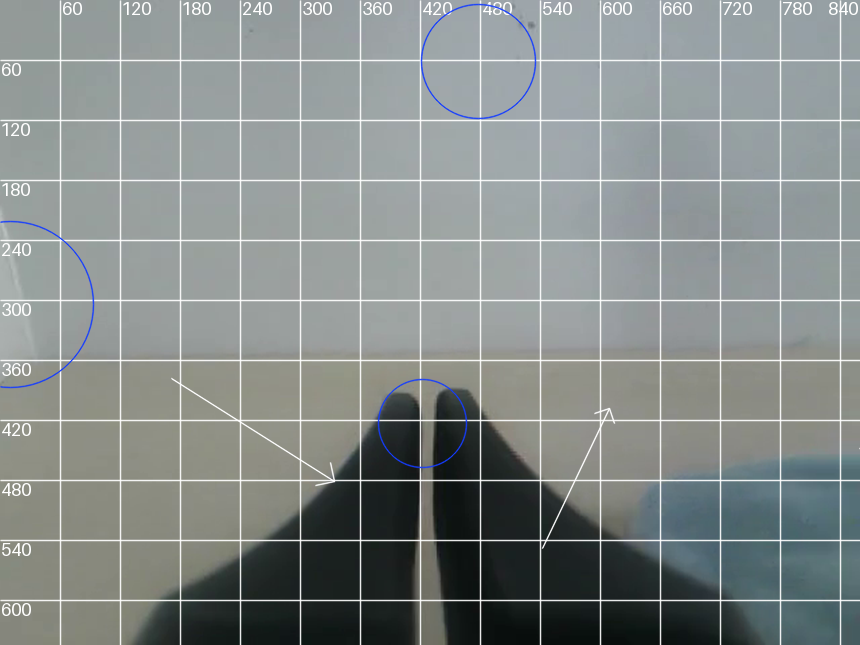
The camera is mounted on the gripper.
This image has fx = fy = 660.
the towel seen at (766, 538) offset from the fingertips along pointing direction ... 220 millimeters
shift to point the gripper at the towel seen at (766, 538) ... right 200 millimeters; down 204 millimeters
